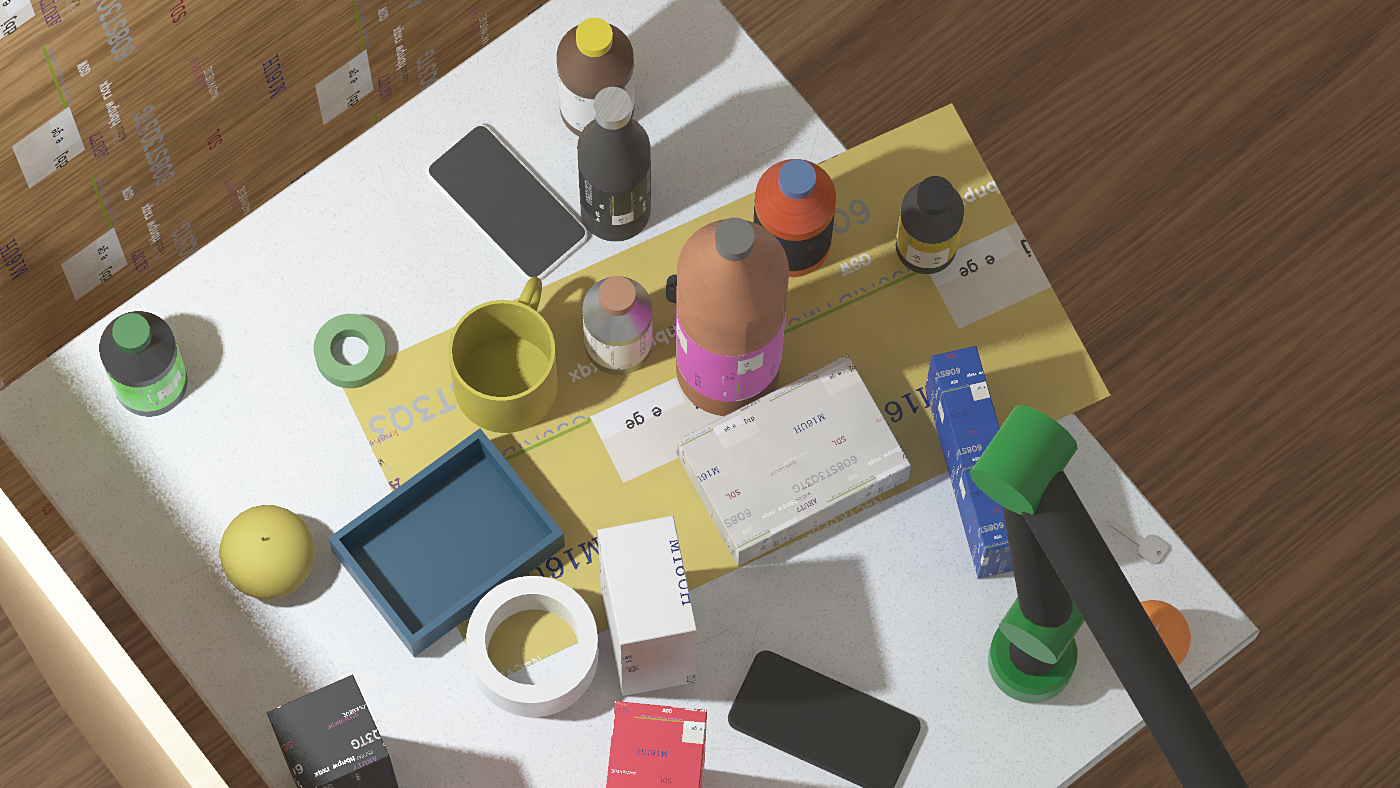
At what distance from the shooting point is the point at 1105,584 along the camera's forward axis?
2.81 m

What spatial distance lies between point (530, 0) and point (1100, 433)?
83.9 centimetres

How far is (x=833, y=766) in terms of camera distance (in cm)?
320.0

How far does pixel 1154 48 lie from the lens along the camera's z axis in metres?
4.39

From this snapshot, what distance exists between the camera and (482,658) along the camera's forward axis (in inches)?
125.33

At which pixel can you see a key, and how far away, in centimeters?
(1144,545), 326.6 centimeters

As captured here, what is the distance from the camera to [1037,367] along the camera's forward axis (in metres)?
3.32

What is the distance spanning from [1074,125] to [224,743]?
1149 millimetres

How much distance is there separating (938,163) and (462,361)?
442 mm

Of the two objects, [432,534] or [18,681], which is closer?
[432,534]

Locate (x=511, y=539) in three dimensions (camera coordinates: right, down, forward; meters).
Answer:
(-0.156, 0.120, 3.262)

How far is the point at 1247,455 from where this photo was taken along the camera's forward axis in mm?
4243

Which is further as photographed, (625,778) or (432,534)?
(432,534)

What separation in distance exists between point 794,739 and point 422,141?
24.06 inches

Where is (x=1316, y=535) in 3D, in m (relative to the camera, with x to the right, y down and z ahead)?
(0.658, 0.151, 4.216)

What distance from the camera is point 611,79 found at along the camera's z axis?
3.27m

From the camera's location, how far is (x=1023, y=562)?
2.94m

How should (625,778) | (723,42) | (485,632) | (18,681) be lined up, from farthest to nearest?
(18,681)
(723,42)
(485,632)
(625,778)

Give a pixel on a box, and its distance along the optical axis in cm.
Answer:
[963, 446], 320.6 cm
